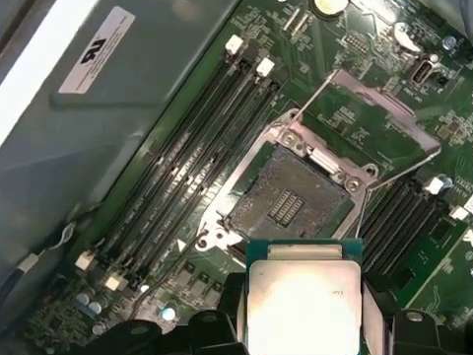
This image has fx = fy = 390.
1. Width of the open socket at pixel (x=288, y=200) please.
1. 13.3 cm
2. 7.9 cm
2
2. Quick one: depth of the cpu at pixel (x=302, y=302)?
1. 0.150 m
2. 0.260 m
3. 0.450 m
1
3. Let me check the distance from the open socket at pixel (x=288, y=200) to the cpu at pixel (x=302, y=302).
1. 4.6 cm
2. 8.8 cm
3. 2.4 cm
2
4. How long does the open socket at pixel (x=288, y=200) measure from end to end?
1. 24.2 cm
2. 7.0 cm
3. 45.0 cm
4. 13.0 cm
4
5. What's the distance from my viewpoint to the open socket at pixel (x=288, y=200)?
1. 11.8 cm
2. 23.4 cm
2
